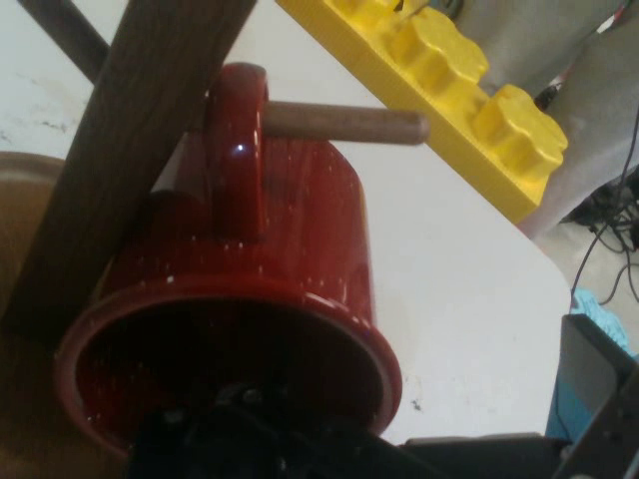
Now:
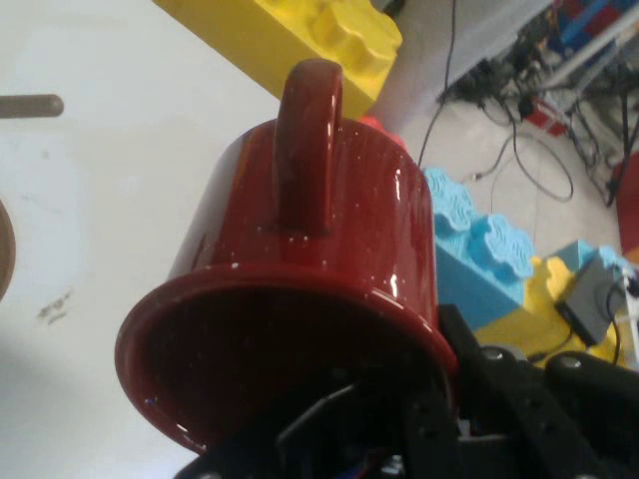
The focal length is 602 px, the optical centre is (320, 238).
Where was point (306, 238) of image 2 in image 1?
moved
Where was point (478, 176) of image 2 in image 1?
hidden
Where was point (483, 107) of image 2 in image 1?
[596, 231]
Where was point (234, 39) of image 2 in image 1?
hidden
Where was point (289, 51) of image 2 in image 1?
[444, 145]
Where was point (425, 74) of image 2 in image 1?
[581, 184]
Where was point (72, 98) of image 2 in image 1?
hidden
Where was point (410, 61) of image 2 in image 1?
[565, 169]
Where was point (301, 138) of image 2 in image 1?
moved
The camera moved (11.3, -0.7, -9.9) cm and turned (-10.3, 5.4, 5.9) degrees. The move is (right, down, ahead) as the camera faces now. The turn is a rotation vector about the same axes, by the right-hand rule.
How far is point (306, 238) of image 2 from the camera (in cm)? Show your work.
Same point in image 1: it moved, so can't triangulate
Depth ≈ 13.6 cm
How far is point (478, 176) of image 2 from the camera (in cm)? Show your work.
Same point in image 1: hidden, so can't triangulate
Depth ≈ 184.7 cm
